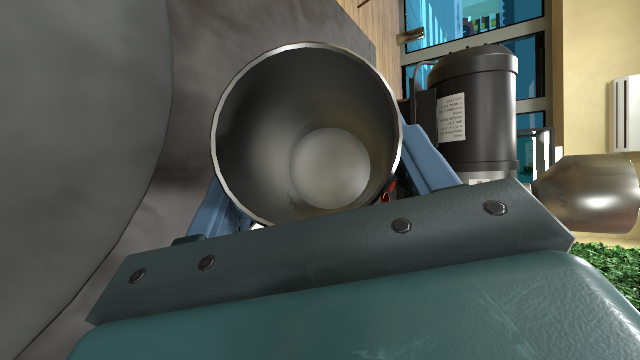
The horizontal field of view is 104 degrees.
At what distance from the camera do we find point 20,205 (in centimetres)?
12.0

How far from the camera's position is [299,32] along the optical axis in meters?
0.324

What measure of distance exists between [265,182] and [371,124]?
0.067m

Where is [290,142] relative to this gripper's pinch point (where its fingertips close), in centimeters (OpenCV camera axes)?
(-1.9, -0.2, 3.5)

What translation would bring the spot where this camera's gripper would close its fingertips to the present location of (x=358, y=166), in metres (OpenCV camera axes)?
(0.032, 0.015, 0.040)

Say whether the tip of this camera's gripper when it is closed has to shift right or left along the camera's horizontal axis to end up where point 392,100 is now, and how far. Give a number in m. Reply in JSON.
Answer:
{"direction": "right", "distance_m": 0.029}

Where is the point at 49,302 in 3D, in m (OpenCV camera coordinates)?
(-0.127, 0.058, 0.119)

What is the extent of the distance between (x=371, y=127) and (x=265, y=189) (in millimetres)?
68

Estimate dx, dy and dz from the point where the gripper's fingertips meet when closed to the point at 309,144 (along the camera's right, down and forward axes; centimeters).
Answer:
(-0.6, -0.2, 4.7)

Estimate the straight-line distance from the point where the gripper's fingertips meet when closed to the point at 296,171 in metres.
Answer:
0.053

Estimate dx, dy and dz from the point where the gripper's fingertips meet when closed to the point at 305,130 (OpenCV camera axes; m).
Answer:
(-0.008, -0.011, 0.038)

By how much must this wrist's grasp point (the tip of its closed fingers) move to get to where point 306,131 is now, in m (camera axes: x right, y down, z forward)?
(-0.008, -0.011, 0.041)

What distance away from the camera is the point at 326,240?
62mm

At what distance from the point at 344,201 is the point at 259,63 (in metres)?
0.116

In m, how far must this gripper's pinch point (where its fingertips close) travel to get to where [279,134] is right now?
0.027

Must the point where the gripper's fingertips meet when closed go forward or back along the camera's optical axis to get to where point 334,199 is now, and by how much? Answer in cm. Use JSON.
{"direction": "forward", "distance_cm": 4.0}

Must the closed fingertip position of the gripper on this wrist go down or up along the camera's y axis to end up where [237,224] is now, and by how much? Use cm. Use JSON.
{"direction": "down", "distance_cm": 4.5}

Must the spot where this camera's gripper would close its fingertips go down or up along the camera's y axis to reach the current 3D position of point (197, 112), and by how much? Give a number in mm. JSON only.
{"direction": "up", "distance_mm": 28}

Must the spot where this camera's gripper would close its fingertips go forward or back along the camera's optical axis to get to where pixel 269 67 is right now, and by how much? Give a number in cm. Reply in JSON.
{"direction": "back", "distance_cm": 4.2}

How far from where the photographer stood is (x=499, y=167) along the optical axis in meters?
0.493
